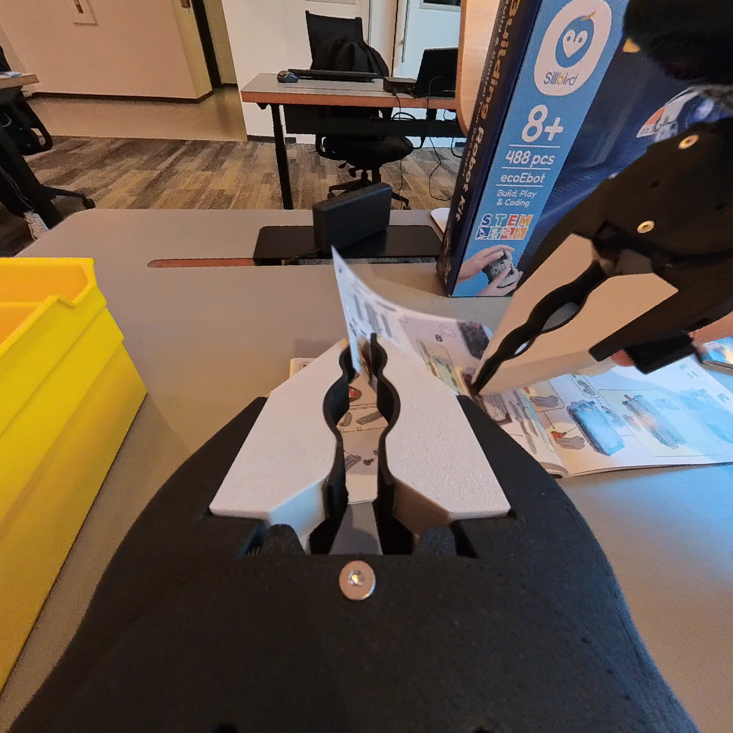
From the lens, the open instruction booklet at pixel [634, 428] is about 22 cm away.
From the viewpoint of this photo, the tall blue toy-kit box at pixel [527, 159] is 24 cm away.
Going straight from the grey table at pixel [198, 317] to the open instruction booklet at pixel [634, 428] covers 38 cm.
The actual distance between the point at [32, 593] and the tall blue toy-kit box at pixel [527, 159] is close to 40 cm.
As far as I can tell, the grey table at pixel [198, 317] is 30 cm from the camera.
The distance of the point at [717, 684] from the point at [239, 85] is about 480 cm.
